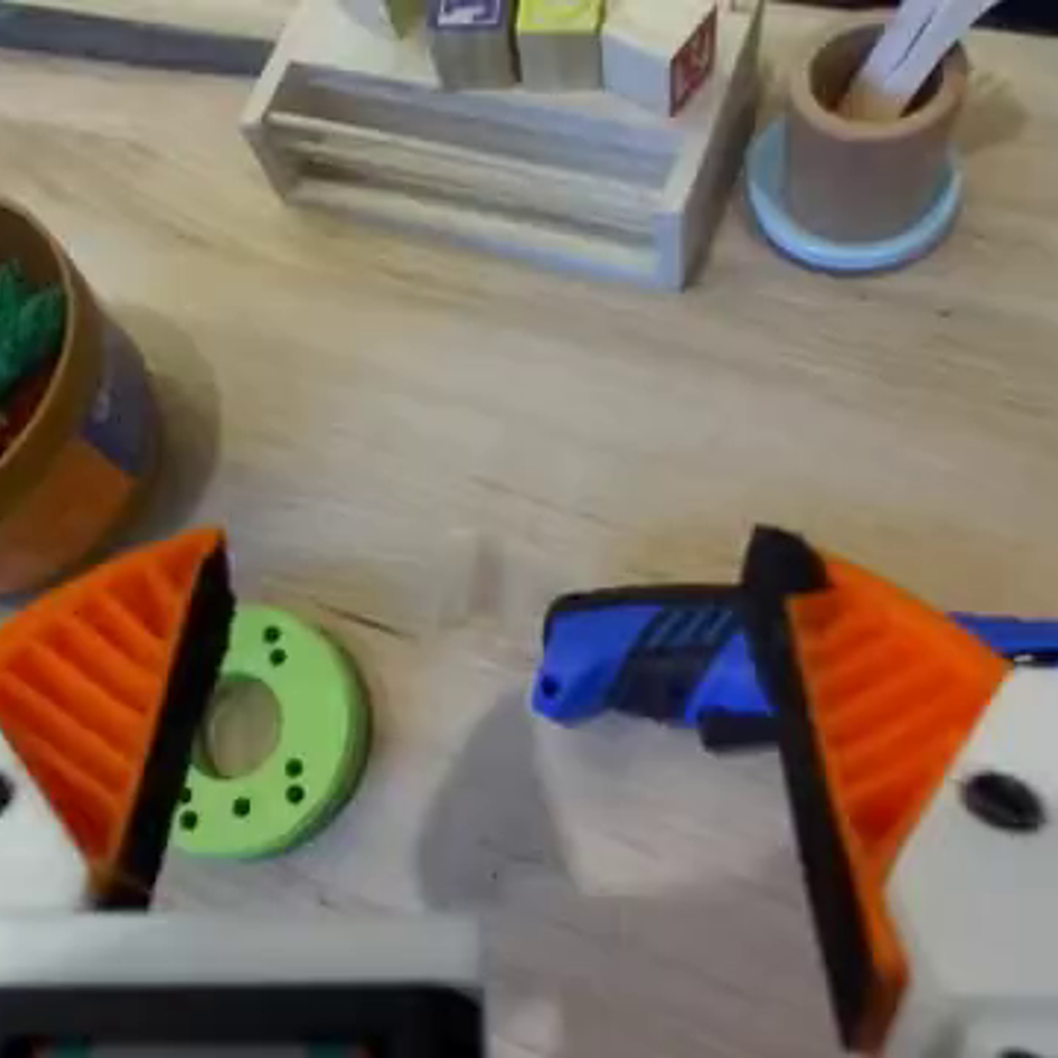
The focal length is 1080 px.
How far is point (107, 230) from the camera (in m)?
0.491
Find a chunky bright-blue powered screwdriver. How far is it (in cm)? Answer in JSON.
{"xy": [642, 645], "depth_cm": 34.4}
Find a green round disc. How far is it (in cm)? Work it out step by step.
Location: (251, 812)
Endpoints: (250, 855), (316, 629)
Span in pixels = sqrt((316 - 250)**2 + (855 - 629)**2) = 235 px
Physical span ~ 7.9 cm
Depth = focal length * physical span / span in pixels = 1080 * 7.9 / 235 = 36.3 cm
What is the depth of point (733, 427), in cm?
40.5
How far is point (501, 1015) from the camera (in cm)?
34.7
